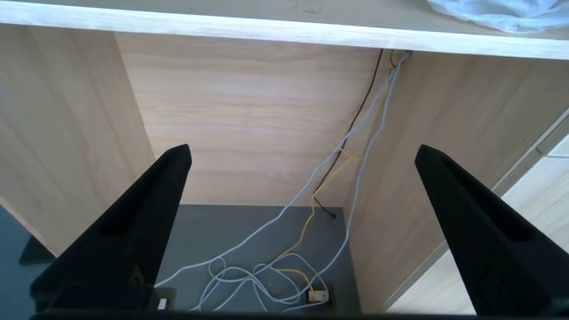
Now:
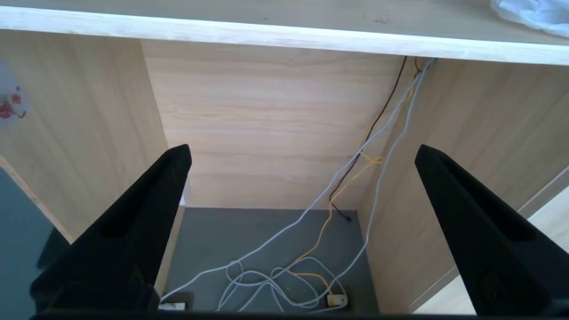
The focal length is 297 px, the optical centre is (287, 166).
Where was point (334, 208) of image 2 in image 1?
[318, 205]
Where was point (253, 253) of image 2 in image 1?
[237, 250]
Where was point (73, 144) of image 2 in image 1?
[37, 137]
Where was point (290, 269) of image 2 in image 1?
[272, 265]
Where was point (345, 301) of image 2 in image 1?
[326, 297]
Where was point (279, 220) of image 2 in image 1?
[261, 217]
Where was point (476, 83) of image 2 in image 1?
[445, 78]
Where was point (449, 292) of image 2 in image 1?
[422, 287]
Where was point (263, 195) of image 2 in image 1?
[247, 191]
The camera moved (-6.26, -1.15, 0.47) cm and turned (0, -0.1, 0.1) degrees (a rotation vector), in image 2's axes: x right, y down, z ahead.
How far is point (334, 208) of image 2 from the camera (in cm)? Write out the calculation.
Match in image 1: (318, 205)
Lens distortion: small
Without the rotation = (318, 205) rotated by (0, 0.1, -0.1) degrees = (319, 205)
Disparity in x = 319 - 334 = -15 px
Pixels from centre = 319 - 287 = 32 px
Depth = (focal length * move right - pixels from centre * move ahead) / disparity = (297 * (-6.26) - 32 * 0.47) / (-15) = (-1859.22 - 15.04) / (-15) = -1874.26 / (-15) = 125.0 cm
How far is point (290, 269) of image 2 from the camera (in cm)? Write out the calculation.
Match in image 1: (272, 265)
Lens distortion: small
Without the rotation = (272, 265) rotated by (0, 0.1, -0.1) degrees = (273, 265)
Disparity in x = 273 - 290 = -17 px
Pixels from centre = 273 - 287 = -14 px
Depth = (focal length * move right - pixels from centre * move ahead) / disparity = (297 * (-6.26) - (-14) * 0.47) / (-17) = (-1859.22 - (-6.58)) / (-17) = -1852.64 / (-17) = 109.0 cm
